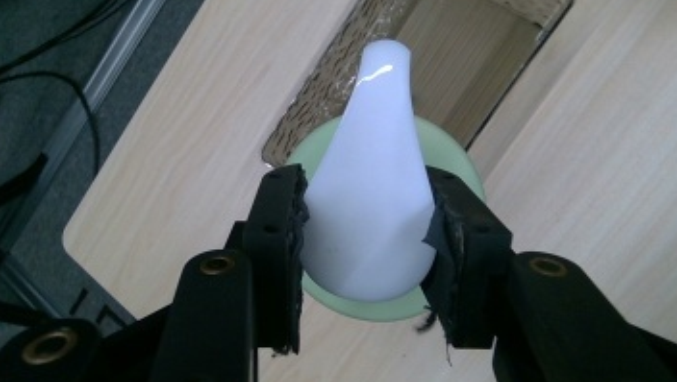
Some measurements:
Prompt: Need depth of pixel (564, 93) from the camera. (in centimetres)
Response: ~40.2 centimetres

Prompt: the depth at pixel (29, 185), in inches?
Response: ~48.4 inches

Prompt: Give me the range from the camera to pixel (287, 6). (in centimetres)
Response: ~45.5 centimetres

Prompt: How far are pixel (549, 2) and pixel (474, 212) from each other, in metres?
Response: ~0.357 metres

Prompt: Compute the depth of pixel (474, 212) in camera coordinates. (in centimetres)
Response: ~8.6 centimetres

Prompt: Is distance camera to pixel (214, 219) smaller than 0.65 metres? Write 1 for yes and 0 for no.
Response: 1

